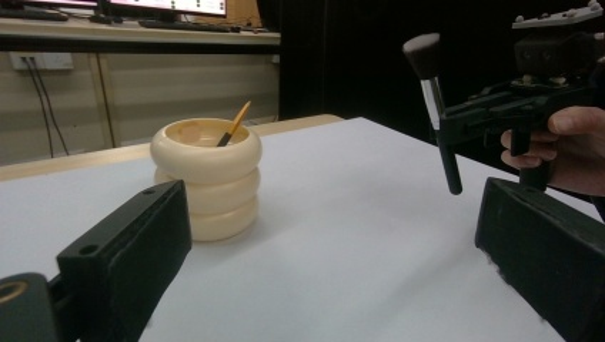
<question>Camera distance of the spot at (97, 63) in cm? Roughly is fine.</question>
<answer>125cm</answer>
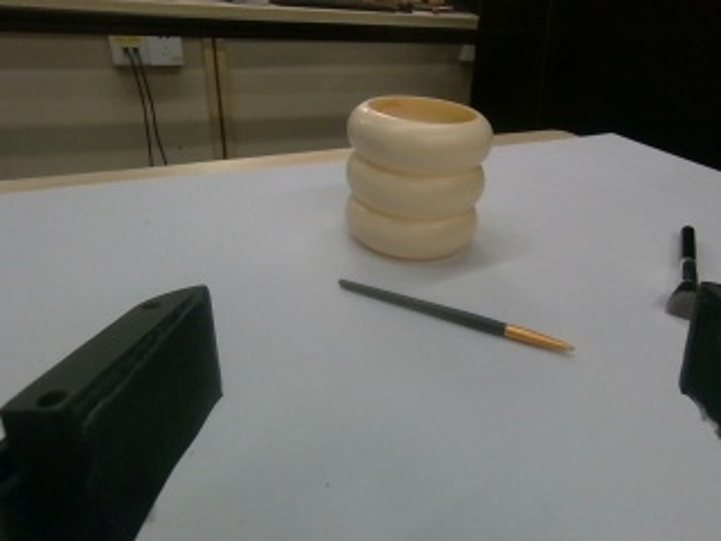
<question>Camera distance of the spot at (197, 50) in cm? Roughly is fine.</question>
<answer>140cm</answer>
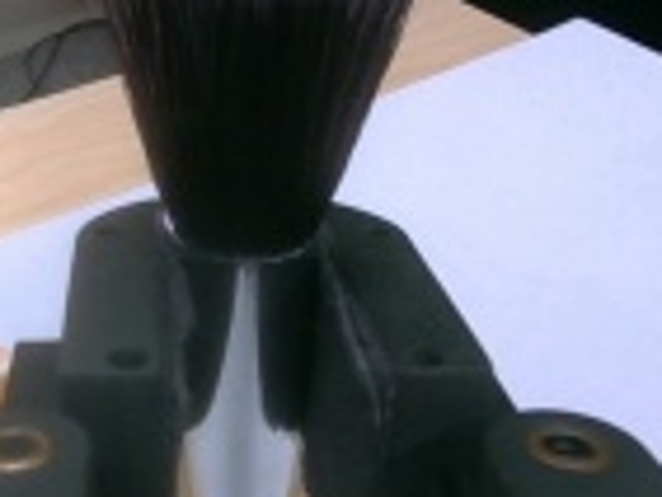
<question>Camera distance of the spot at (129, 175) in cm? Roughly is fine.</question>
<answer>42cm</answer>
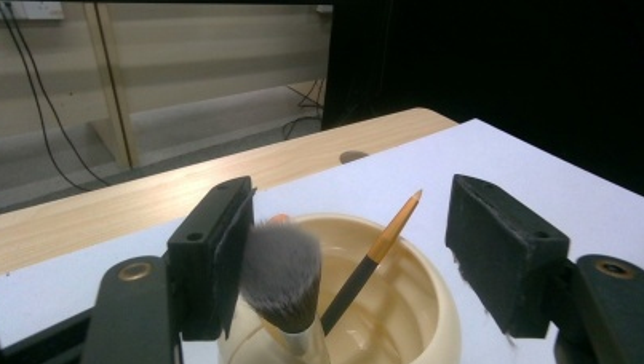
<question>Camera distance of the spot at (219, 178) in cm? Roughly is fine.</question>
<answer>38cm</answer>
